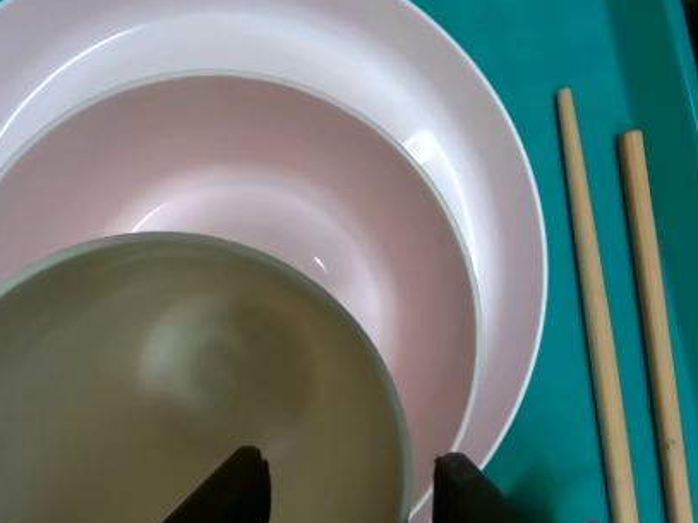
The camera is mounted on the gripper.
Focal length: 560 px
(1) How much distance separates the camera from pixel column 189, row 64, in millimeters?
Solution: Around 171 mm.
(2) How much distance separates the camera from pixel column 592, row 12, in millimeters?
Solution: Around 186 mm.
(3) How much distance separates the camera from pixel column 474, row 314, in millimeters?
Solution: Around 147 mm.
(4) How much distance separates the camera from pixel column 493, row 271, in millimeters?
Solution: Around 171 mm.
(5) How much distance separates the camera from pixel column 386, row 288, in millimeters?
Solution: Around 174 mm.
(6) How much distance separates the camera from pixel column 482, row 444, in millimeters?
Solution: Around 159 mm.
